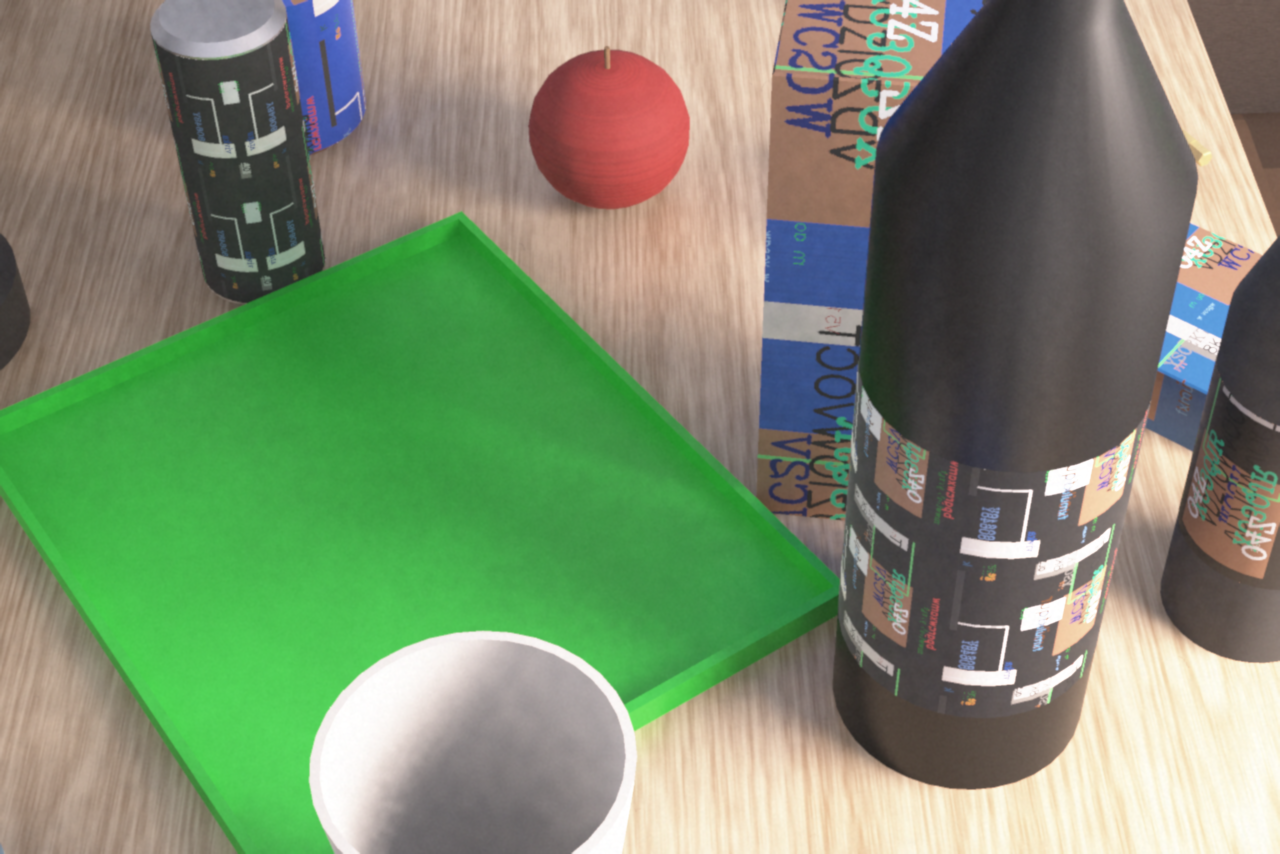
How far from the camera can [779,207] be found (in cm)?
68.6

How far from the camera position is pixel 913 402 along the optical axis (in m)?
0.589

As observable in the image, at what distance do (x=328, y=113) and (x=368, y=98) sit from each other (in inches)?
2.03

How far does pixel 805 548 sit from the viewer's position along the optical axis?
76.2cm

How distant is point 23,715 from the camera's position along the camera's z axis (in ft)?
2.386

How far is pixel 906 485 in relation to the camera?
2.010ft

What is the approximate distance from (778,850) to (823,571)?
0.377 feet

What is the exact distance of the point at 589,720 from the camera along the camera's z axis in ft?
1.973

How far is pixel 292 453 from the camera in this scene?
81.4cm

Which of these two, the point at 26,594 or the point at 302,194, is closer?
the point at 26,594

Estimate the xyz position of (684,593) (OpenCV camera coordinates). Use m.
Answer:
(0.016, 0.061, 0.759)

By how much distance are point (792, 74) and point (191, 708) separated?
304 mm

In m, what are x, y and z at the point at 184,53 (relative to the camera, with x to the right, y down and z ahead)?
(-0.175, -0.143, 0.789)

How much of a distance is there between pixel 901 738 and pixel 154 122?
1.627 ft

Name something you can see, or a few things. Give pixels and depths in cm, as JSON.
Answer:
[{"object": "can", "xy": [240, 143], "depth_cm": 81.7}]

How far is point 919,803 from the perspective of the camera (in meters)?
0.695

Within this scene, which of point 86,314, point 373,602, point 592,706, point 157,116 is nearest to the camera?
point 592,706

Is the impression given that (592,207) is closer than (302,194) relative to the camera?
No
